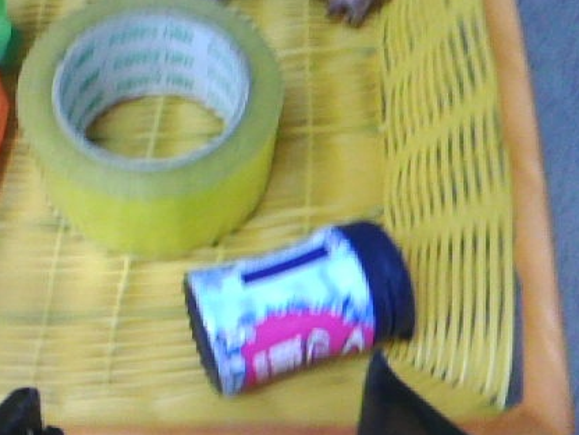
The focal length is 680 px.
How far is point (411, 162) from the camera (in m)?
0.304
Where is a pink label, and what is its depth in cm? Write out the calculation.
Pixel: (290, 340)
Opposite edges: (243, 356), (352, 322)
Span in the image = sqrt((352 - 243)**2 + (356 - 322)**2) = 114 px
Real span ~ 4.1 cm
Distance from the camera = focal length * real span / span in the image = 680 * 4.1 / 114 = 24.5 cm
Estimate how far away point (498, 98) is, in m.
0.265
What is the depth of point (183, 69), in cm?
32.6
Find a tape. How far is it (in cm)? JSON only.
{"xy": [145, 43], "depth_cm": 31.8}
